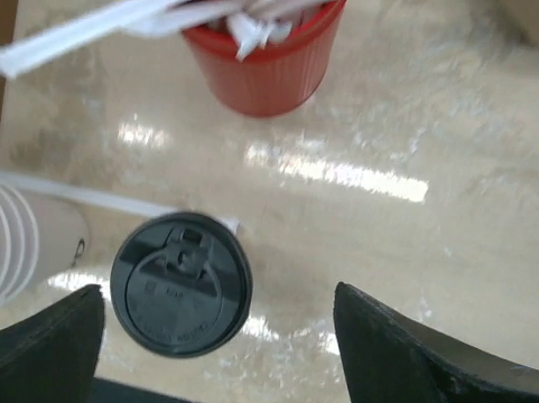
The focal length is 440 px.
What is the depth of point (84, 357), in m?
0.130
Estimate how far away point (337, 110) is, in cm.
36.2
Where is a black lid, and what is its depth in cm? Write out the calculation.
Location: (182, 278)
Edges: (181, 213), (181, 356)
Size in the image = 356 − 213 = 143 px
True size ≈ 8.7 cm
Depth = focal length × true size / size in the image = 440 × 8.7 / 143 = 26.8 cm
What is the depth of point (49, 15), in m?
0.391
